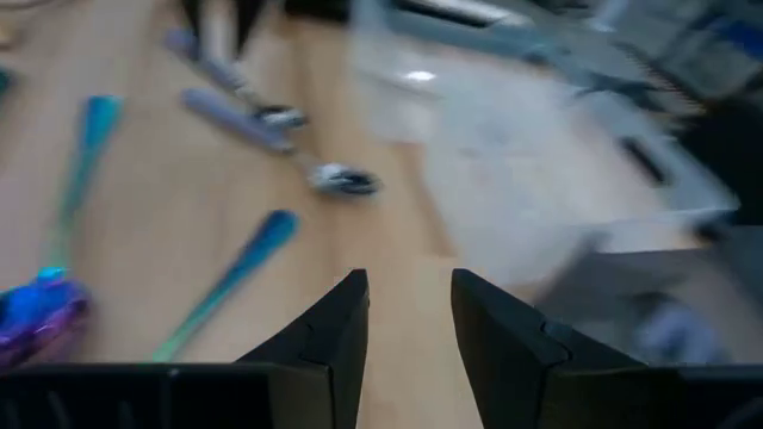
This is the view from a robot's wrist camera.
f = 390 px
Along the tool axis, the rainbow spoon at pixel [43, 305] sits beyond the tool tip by 2 in.
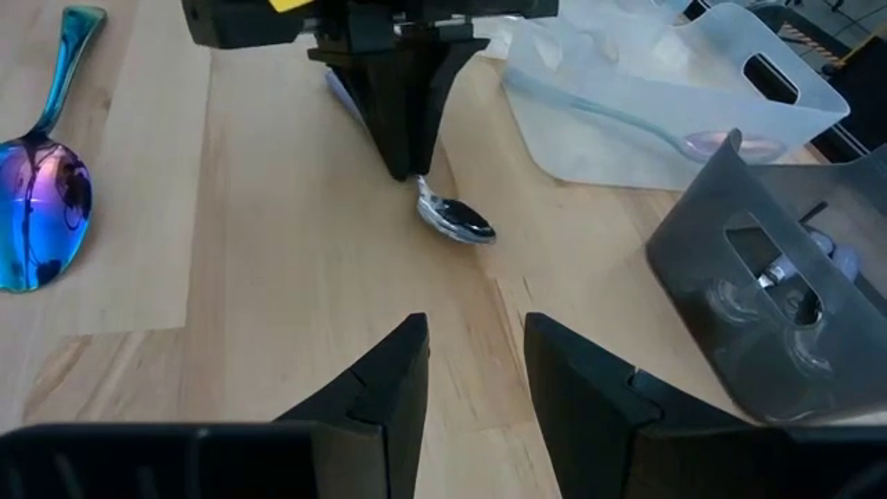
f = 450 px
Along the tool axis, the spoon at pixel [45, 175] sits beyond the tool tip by 4 in.
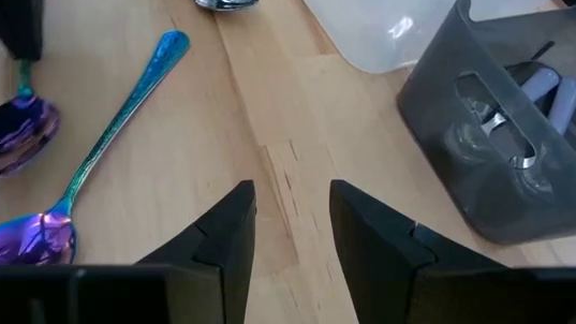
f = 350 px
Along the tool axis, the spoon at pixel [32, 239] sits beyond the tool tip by 1 in.
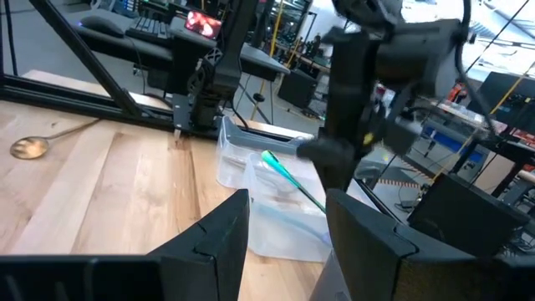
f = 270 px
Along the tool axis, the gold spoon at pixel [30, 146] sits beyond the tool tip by 10 in.
